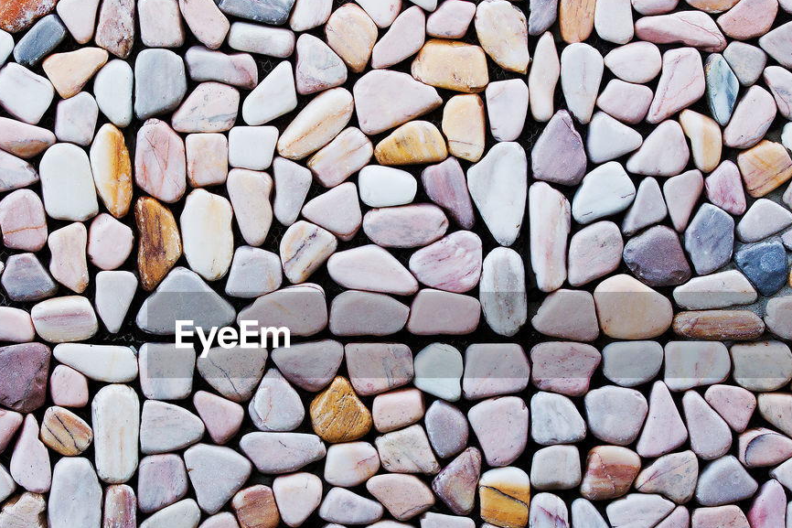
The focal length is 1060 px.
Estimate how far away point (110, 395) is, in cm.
81.7
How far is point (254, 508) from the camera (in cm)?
82.2
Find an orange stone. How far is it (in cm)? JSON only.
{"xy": [719, 325], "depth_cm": 82.8}
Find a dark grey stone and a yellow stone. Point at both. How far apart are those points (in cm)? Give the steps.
Dark grey stone: at (262, 2), depth ~ 82.0 cm
Yellow stone: at (112, 169), depth ~ 81.7 cm
Difference in the image plane ~ 17.3 cm
Depth difference = 82.0 - 81.7 = 0.3 cm
Total distance = sqrt(difference in the image plane**2 + depth difference**2) = sqrt(17.3**2 + 0.3**2) = 17.3 cm
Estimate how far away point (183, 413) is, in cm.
82.2
